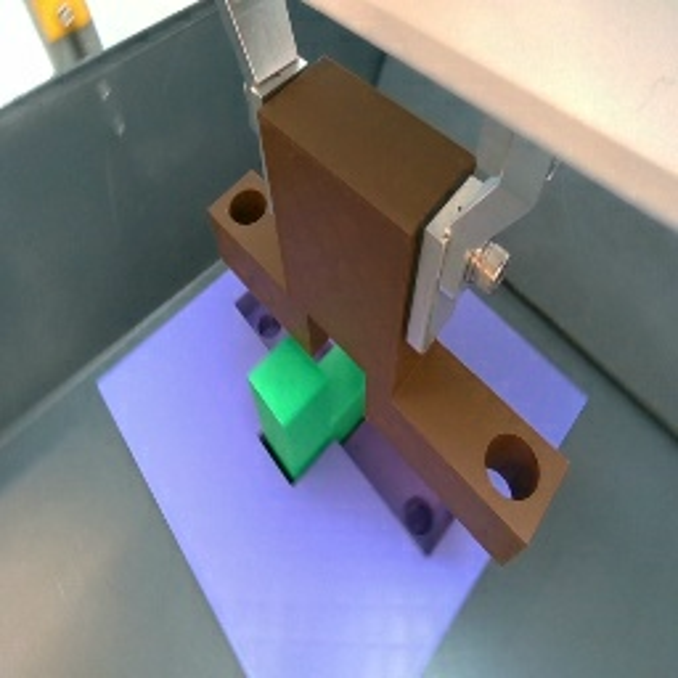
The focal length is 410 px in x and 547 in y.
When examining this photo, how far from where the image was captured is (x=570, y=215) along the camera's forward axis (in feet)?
1.091

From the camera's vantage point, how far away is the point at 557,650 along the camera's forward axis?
0.825 ft

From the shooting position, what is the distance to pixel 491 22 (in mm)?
66

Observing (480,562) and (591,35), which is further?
(480,562)

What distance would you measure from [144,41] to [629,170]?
321 mm

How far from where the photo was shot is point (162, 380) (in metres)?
0.274

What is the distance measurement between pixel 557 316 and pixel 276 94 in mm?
297

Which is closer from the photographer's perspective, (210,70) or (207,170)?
(210,70)

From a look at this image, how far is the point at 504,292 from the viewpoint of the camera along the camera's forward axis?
0.368 meters

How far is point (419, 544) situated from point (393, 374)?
5.12 inches

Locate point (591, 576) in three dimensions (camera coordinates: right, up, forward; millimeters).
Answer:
(171, -117, 269)

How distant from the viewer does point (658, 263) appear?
11.88 inches

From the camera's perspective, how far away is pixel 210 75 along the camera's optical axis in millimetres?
324

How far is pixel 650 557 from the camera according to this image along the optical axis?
0.273 m

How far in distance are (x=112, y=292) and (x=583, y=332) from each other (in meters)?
0.384

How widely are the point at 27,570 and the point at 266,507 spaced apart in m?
0.175

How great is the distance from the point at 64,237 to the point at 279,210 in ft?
0.748

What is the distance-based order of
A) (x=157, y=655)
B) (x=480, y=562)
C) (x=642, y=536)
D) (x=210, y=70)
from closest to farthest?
(x=480, y=562) → (x=157, y=655) → (x=642, y=536) → (x=210, y=70)

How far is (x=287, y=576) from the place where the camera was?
0.222 m

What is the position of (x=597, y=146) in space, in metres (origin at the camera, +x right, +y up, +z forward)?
(0.040, 0.022, 0.062)

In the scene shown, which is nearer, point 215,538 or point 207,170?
point 215,538

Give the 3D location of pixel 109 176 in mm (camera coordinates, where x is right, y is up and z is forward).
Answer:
(-163, 90, 302)

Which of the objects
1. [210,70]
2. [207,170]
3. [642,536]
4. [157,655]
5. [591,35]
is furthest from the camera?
[207,170]
